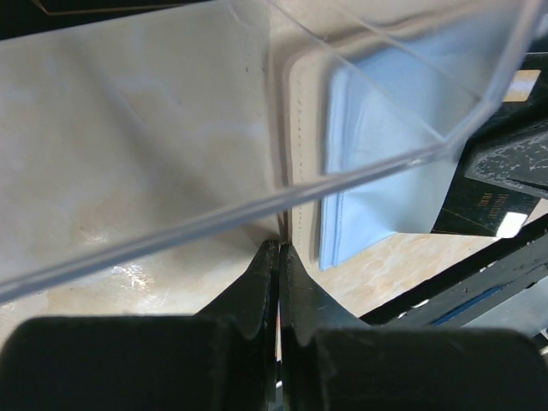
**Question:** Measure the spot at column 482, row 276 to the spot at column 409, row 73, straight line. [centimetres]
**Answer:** 25.1

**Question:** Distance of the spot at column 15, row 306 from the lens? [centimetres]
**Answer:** 11.4

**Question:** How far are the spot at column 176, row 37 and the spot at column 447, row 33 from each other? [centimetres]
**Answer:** 8.0

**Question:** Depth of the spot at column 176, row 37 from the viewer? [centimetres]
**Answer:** 8.1

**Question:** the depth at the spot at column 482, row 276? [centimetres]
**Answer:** 30.3

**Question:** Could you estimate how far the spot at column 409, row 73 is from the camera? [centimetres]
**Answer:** 11.4

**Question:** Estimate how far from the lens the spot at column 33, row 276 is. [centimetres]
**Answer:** 10.9

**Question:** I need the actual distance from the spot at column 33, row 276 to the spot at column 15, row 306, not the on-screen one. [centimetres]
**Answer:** 1.5

